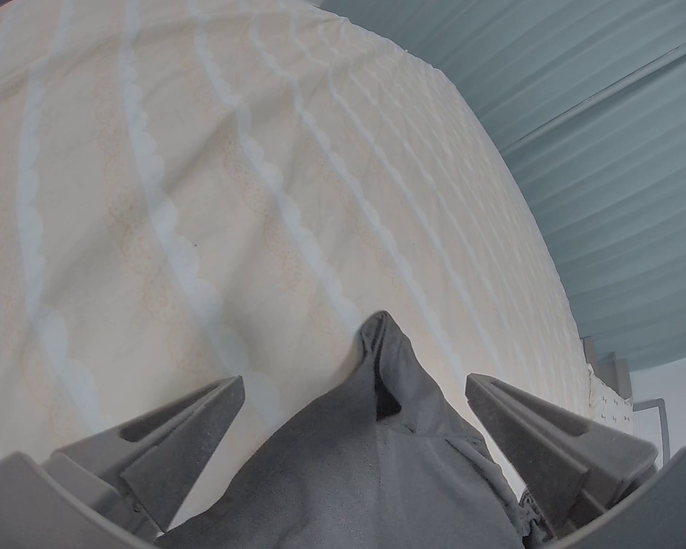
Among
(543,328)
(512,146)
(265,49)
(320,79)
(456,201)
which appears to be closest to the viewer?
(265,49)

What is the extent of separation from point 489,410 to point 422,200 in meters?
0.252

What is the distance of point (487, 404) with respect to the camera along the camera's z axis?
0.074m

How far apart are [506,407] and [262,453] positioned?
4.52 inches

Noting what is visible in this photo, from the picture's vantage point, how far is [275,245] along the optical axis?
0.152 m

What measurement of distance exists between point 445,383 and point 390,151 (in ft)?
0.875

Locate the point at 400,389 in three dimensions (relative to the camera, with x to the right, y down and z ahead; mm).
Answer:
(42, 85, 168)

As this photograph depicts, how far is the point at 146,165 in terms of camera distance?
0.369 ft

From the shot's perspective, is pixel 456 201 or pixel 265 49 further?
pixel 456 201

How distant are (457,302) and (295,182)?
0.209m

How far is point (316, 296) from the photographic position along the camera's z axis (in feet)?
0.520

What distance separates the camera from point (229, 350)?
11.9cm

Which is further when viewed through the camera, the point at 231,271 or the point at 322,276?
the point at 322,276

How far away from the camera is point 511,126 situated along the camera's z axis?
0.936 metres

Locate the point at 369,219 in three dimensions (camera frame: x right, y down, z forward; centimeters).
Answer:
(2.3, -4.9, 21.1)

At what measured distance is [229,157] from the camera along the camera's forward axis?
0.148 meters

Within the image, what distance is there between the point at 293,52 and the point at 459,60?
4.357 feet

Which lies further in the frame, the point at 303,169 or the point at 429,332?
the point at 429,332

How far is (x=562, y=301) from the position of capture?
741mm

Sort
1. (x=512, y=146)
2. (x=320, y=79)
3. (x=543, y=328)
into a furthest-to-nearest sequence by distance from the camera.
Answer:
(x=512, y=146), (x=543, y=328), (x=320, y=79)

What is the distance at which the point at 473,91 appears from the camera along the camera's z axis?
0.978 meters

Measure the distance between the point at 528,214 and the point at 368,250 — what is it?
0.888m

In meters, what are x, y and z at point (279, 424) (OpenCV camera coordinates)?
(-0.035, 0.083, 0.121)
